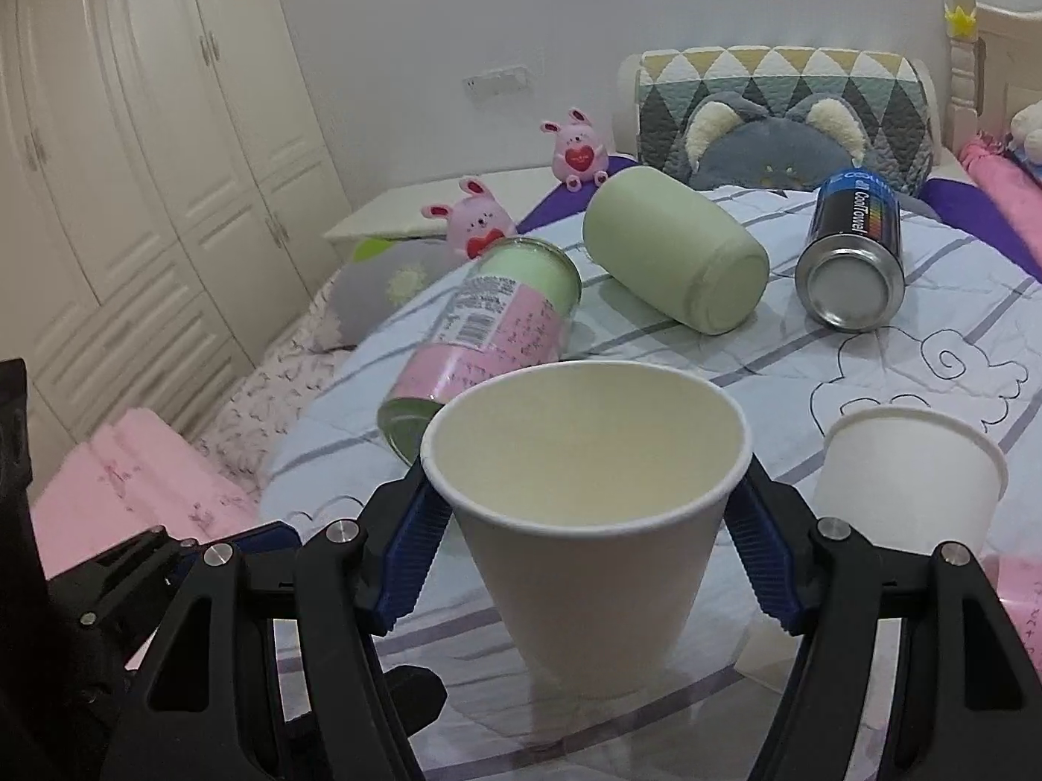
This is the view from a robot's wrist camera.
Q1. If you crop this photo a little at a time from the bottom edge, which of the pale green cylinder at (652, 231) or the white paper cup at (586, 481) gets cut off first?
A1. The white paper cup.

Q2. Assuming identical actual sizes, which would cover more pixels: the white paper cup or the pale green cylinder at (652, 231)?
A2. The white paper cup.

